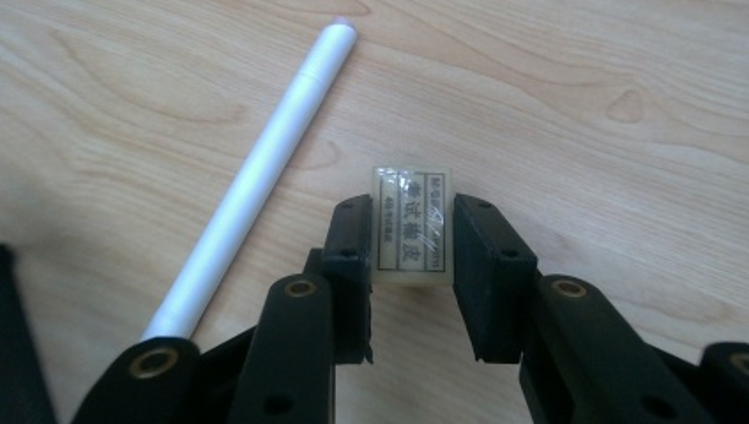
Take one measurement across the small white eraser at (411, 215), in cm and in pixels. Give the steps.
Real span ≈ 3.2 cm
Endpoints: (411, 168), (411, 285)
Span in pixels = 285 − 168 = 117 px
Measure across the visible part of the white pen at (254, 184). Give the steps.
Real span ≈ 1.2 cm
Endpoints: (238, 175), (268, 193)
Span in pixels = √((268 − 238)² + (193 − 175)²) = 35 px
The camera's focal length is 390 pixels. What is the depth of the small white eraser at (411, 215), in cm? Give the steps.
Depth = focal length × real span ÷ span in pixels = 390 × 3.2 ÷ 117 = 10.7 cm
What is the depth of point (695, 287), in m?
0.121
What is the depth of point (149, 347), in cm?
6.0
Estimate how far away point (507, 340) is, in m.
0.078
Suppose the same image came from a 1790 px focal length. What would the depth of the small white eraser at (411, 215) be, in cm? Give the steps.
Depth = focal length × real span ÷ span in pixels = 1790 × 3.2 ÷ 117 = 49.0 cm
